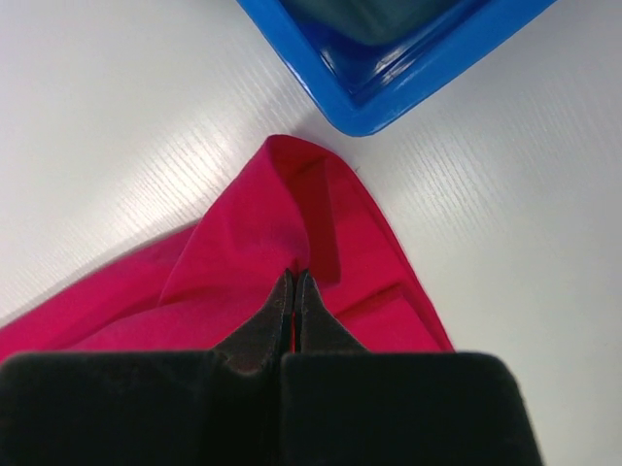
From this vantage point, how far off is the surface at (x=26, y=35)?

20.8 cm

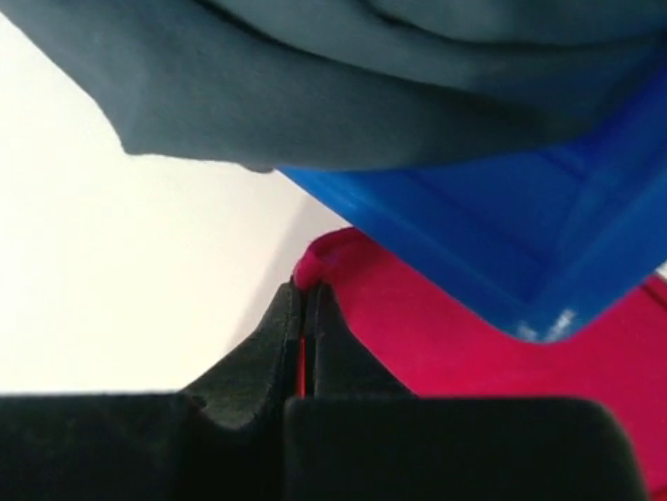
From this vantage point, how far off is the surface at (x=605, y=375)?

20.3 cm

